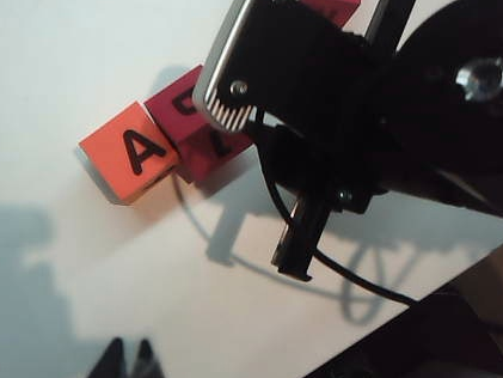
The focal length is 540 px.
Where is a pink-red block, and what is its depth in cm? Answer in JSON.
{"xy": [204, 148], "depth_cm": 37.6}
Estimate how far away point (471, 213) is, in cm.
41.7
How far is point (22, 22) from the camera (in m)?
0.45
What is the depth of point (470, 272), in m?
1.17
